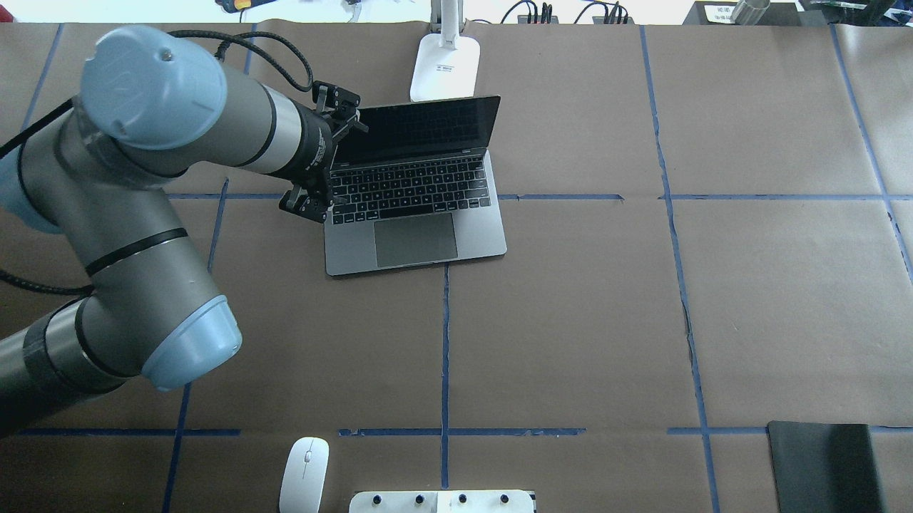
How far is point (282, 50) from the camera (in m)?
0.396
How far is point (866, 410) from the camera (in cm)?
77.4
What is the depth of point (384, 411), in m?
0.766
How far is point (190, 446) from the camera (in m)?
0.741
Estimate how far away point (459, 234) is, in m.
0.865
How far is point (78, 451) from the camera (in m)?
0.740
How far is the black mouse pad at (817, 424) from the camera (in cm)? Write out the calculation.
Edge pixels: (767, 423), (867, 424)
Real size ≈ 15.0 cm
Size in the image = sqrt((867 - 767)^2 + (424 - 423)^2) = 100 px
Focal length ≈ 500 px
Depth = focal length * real size / size in the image = 500 * 15.0 / 100 = 75.0 cm
